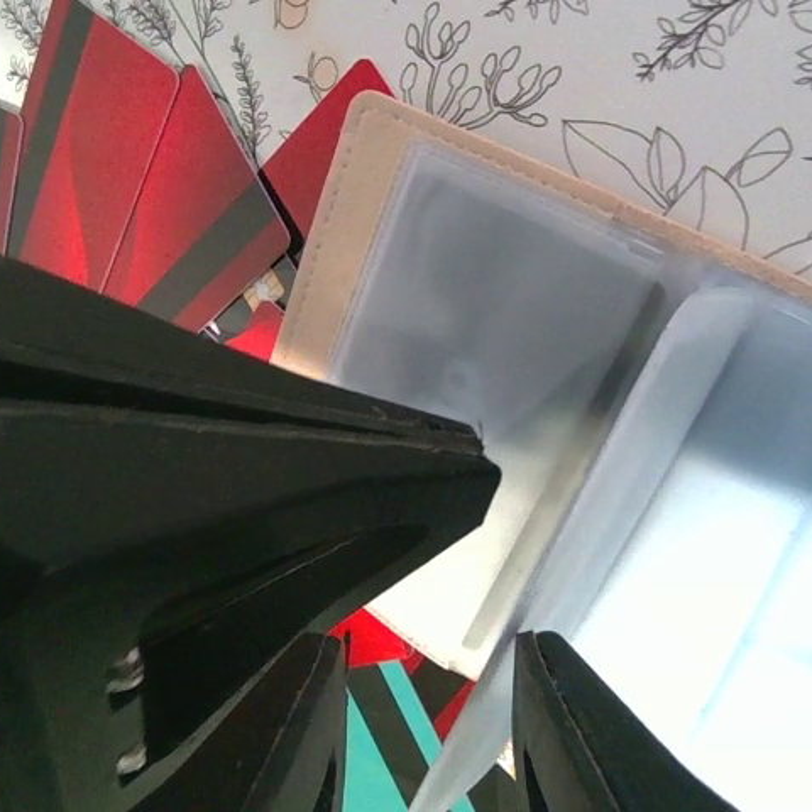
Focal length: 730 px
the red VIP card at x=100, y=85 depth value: 7.4 in
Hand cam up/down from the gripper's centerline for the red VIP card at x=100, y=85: Up
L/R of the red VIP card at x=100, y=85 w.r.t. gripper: Left
